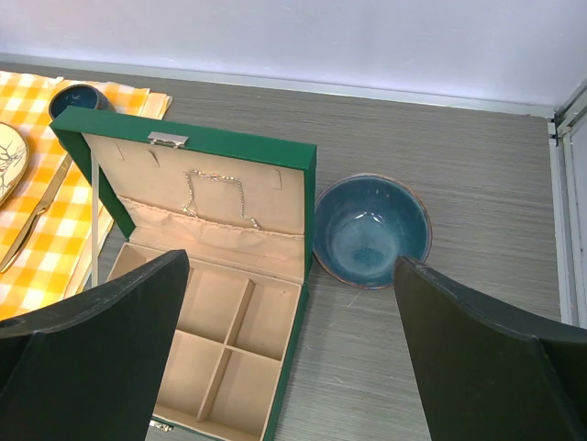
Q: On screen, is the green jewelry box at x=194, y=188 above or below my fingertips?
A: Above.
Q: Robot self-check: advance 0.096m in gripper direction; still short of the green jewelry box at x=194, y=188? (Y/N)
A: Y.
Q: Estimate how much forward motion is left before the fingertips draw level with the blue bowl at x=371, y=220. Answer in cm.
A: 21.6cm.
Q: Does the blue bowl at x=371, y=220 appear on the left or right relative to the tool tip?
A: Right.
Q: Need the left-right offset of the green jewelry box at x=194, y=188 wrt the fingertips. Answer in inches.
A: Left 3.8in.
